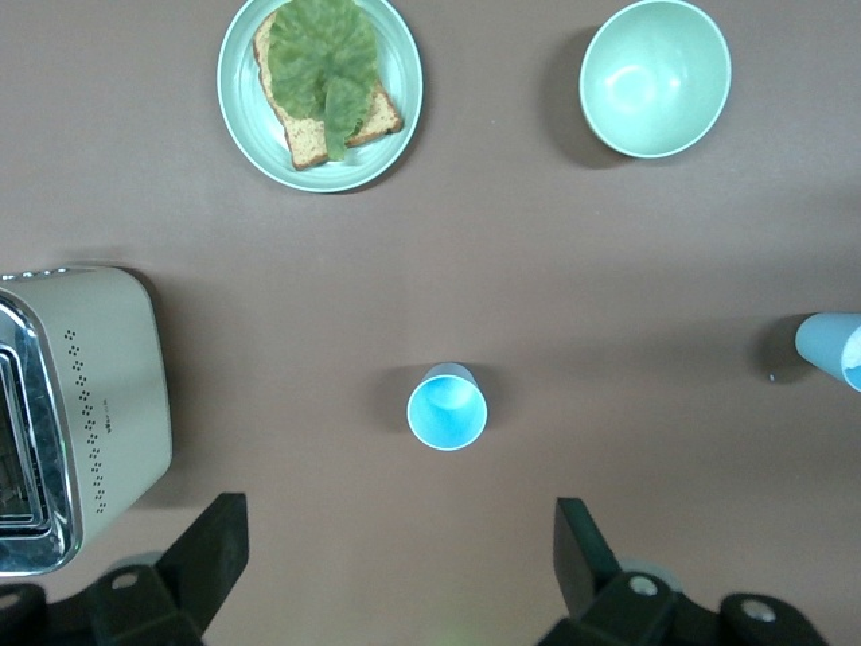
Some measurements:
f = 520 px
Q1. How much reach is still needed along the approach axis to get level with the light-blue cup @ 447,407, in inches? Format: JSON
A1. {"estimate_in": 16.2}

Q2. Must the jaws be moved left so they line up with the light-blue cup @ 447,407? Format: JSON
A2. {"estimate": false}

